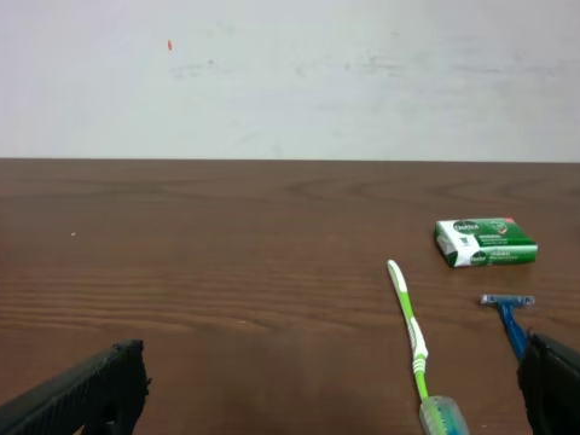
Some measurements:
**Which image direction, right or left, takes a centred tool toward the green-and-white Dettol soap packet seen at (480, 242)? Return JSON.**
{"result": "right"}

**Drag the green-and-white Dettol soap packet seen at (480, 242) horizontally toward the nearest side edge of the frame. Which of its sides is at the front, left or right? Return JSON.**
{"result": "right"}

